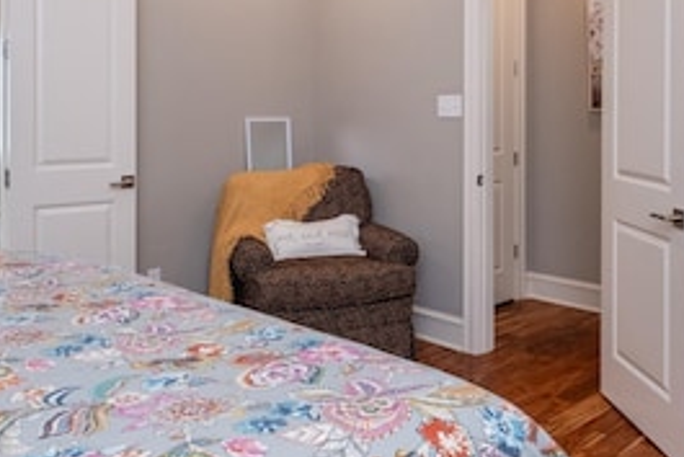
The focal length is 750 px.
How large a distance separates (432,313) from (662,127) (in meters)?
1.75

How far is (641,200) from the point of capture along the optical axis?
2760mm

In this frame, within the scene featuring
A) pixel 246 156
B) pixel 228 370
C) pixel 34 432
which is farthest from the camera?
pixel 246 156

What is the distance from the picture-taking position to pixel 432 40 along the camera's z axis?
3700 mm

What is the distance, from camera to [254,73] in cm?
411

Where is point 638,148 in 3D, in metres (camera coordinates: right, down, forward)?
(1.12, -0.31, 2.76)

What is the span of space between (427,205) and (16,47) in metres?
2.09

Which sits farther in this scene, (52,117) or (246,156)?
(246,156)

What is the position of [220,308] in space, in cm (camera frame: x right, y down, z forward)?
(-28, 18, 184)

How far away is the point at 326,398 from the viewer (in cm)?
126

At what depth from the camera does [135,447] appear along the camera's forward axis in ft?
3.63

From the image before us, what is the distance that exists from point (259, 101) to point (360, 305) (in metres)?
1.38

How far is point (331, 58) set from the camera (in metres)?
4.25

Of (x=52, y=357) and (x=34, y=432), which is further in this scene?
(x=52, y=357)

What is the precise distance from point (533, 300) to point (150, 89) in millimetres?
2686

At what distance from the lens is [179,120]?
3871mm

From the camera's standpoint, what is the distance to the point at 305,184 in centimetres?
392

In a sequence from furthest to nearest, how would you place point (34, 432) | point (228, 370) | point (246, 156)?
1. point (246, 156)
2. point (228, 370)
3. point (34, 432)

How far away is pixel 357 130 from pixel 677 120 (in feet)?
6.69

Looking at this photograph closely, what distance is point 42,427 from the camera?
1186 millimetres

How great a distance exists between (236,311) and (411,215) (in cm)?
228

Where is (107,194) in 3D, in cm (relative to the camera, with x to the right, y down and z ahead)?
(-109, -17, 355)

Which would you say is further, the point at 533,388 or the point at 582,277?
the point at 582,277
